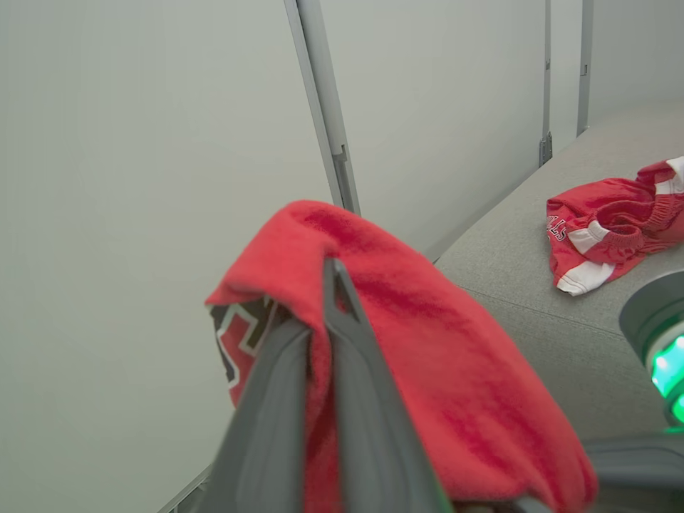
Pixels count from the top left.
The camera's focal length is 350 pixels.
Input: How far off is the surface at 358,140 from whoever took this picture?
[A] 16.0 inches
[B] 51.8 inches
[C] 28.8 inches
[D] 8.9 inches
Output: [C] 28.8 inches
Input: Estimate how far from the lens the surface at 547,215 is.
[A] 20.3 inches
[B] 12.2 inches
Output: [A] 20.3 inches
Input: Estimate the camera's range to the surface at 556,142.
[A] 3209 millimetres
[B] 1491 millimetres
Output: [B] 1491 millimetres
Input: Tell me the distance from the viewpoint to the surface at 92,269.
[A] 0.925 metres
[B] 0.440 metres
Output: [B] 0.440 metres
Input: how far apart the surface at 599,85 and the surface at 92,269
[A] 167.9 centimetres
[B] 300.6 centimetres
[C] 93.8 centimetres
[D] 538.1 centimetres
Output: [A] 167.9 centimetres
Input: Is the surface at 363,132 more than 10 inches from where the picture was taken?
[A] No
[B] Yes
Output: [B] Yes
